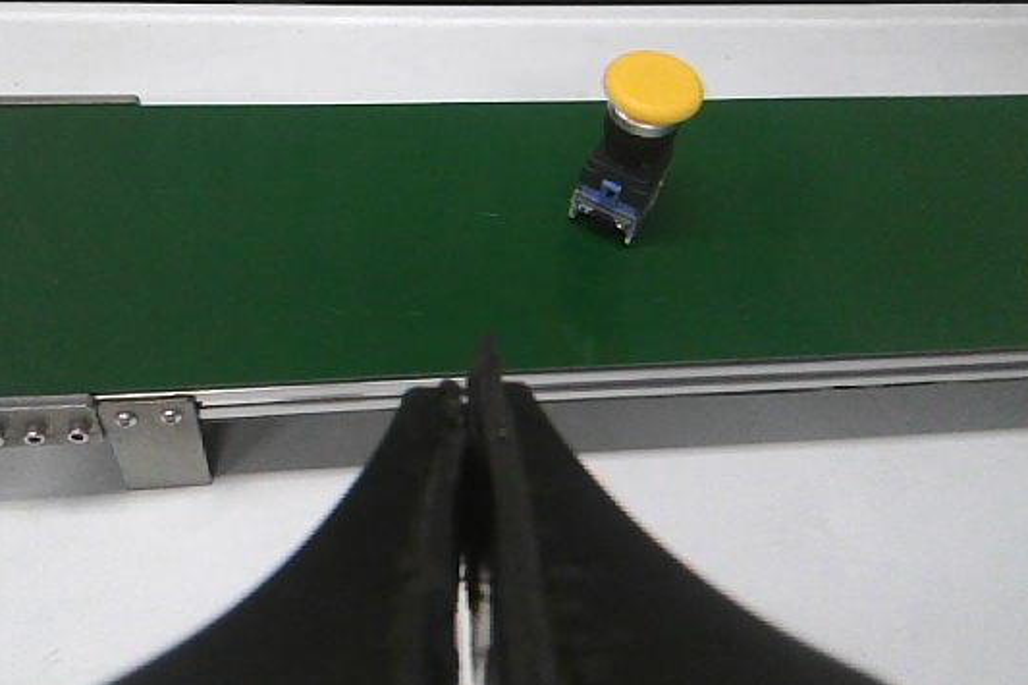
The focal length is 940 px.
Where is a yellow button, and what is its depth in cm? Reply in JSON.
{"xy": [654, 89], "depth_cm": 35.2}
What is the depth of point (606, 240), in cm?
40.4
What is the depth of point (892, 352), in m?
0.379
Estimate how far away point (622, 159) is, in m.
0.371
